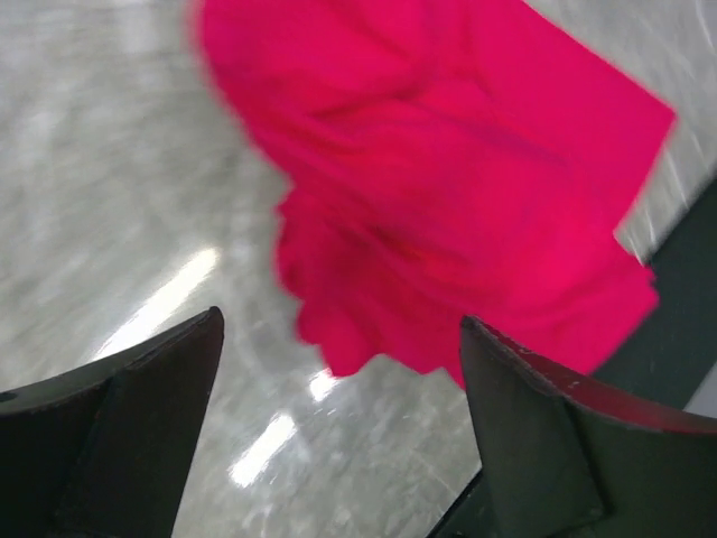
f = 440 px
- point 46,161 range from camera: 0.296 m
- point 617,409 range from camera: 0.073 m
- point 583,483 range from camera: 0.067 m
- point 161,195 range from camera: 0.312 m
- point 362,334 range from camera: 0.315 m
- point 42,54 range from camera: 0.296 m
- distance between point 622,176 and point 161,195: 0.384 m
